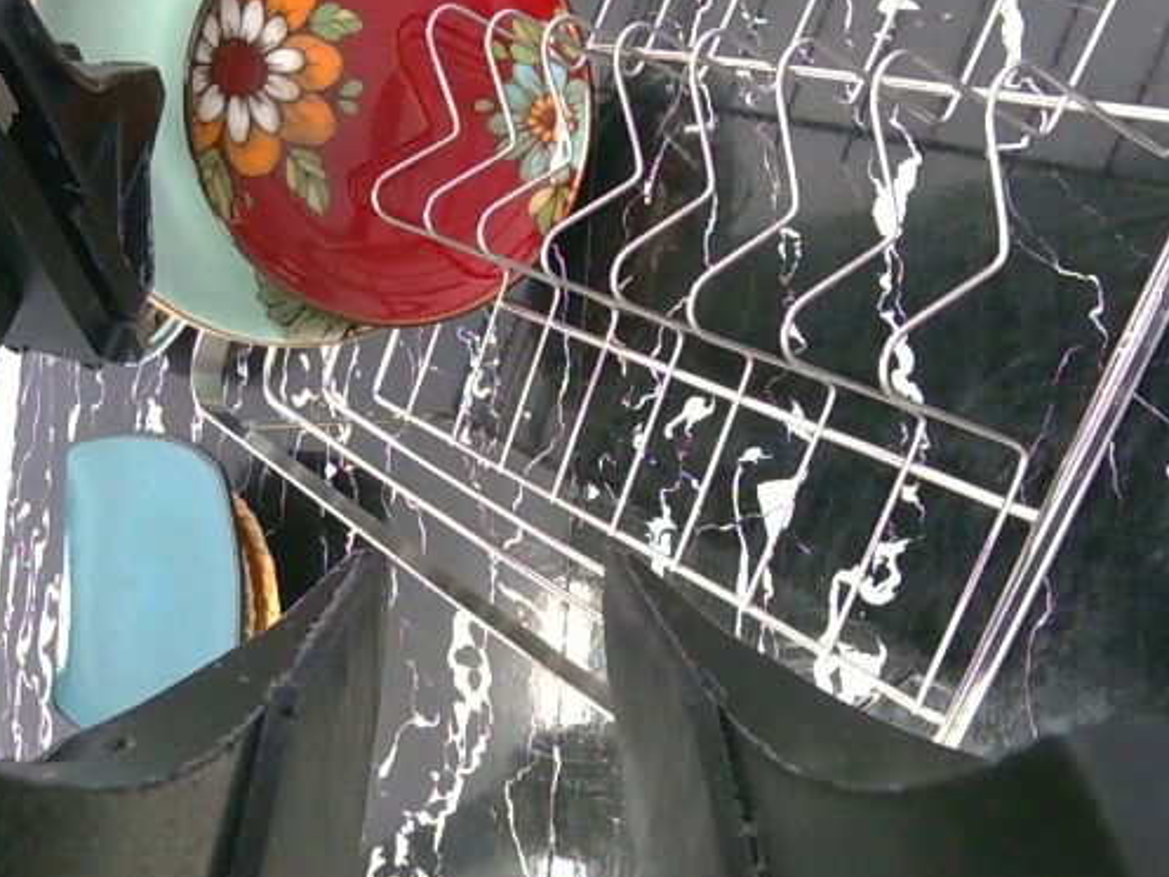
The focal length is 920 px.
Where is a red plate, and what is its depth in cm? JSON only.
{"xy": [314, 76], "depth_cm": 34.0}
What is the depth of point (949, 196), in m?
0.30
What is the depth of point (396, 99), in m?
0.35
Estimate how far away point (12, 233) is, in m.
0.19
